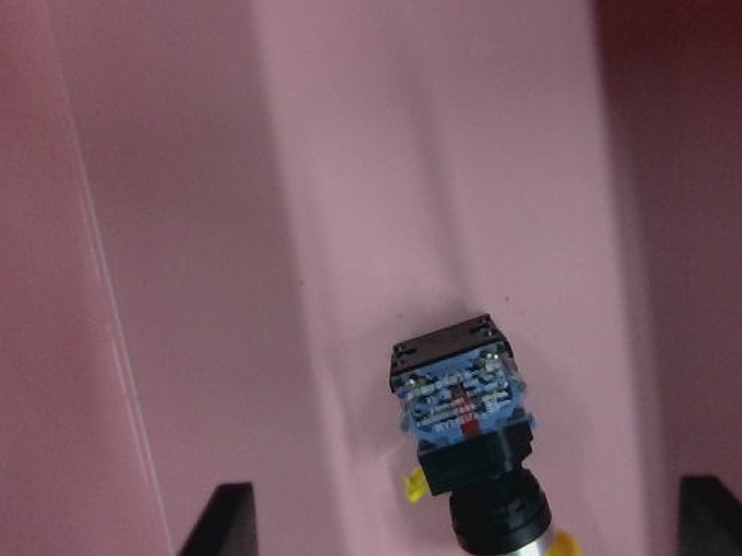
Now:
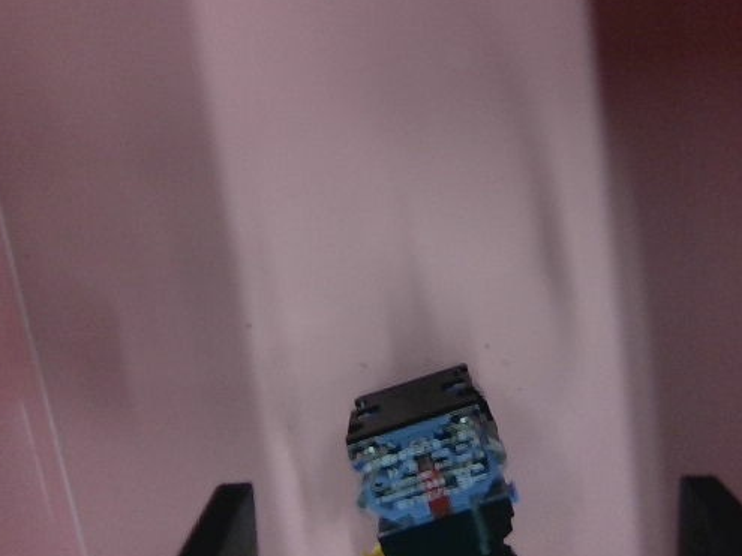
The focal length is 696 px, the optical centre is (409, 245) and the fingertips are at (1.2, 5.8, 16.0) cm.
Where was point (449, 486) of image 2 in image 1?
[479, 411]
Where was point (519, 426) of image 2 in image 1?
[535, 365]
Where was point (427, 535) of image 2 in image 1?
[460, 454]
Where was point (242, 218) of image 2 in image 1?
[295, 190]
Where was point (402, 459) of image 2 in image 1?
[438, 388]
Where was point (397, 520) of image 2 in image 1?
[434, 441]
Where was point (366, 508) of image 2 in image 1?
[408, 431]
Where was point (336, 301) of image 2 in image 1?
[377, 260]
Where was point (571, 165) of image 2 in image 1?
[578, 145]
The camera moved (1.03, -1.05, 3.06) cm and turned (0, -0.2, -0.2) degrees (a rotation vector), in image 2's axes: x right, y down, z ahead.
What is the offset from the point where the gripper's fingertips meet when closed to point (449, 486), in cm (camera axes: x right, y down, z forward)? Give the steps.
In image 1: (479, 411)
Lens distortion: small
Corrected for the turn = (479, 411) rotated by (0, 0.2, 0.2) degrees = (481, 411)
Parallax in y = 411 − 486 = -75 px
Pixels from centre = 411 − 245 = 166 px
Depth = (focal length × move down − pixels from centre × move ahead) / parallax = (696 × (-1.05) − 166 × 3.06) / (-75) = (-730.8 − 507.96) / (-75) = -1238.76 / (-75) = 16.5 cm
Right of the camera = (x − centre x) × depth / focal length = (449 − 409) × 16.5 / 696 = 0.9 cm
Down from the camera = (y − centre y) × depth / focal length = (486 − 245) × 16.5 / 696 = 5.7 cm
Offset = (right, down, depth) − fingertips = (0.9, 5.7, 16.5) − (1.2, 5.8, 16.0) = (-0.3, -0.1, 0.5) cm
Between the fingers? yes
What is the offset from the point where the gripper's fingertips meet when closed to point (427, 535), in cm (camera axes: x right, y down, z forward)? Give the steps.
In image 1: (460, 454)
Lens distortion: small
Corrected for the turn = (460, 454) rotated by (0, 0.2, 0.2) degrees = (462, 454)
Parallax in y = 454 − 535 = -81 px
Pixels from centre = 454 − 245 = 209 px
Depth = (focal length × move down − pixels from centre × move ahead) / parallax = (696 × (-1.05) − 209 × 3.06) / (-81) = (-730.8 − 639.54) / (-81) = -1370.34 / (-81) = 16.9 cm
Right of the camera = (x − centre x) × depth / focal length = (427 − 409) × 16.9 / 696 = 0.4 cm
Down from the camera = (y − centre y) × depth / focal length = (535 − 245) × 16.9 / 696 = 7.0 cm
Offset = (right, down, depth) − fingertips = (0.4, 7.0, 16.9) − (1.2, 5.8, 16.0) = (-0.8, 1.2, 0.9) cm
Between the fingers? maybe
